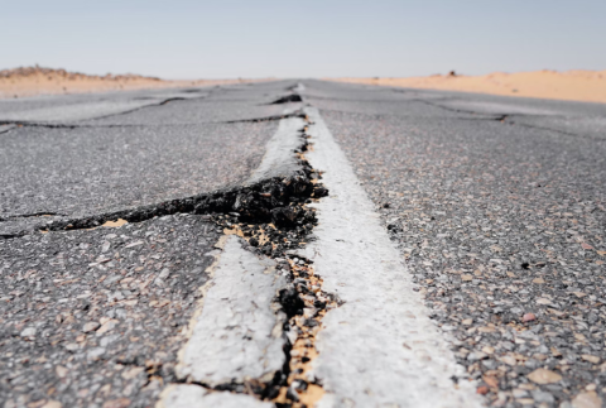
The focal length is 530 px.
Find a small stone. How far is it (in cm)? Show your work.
Pixel: (544, 377)
Opposite edges: (528, 375), (561, 378)
Span in pixels = √((561 - 528)² + (378 - 375)²) = 33 px
Actual span ≈ 1.9 cm
Distance from the camera = focal length · actual span / span in pixels = 530 · 1.9 / 33 = 30.5 cm
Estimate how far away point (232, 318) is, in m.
0.343
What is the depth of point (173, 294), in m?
0.372
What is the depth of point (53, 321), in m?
0.347
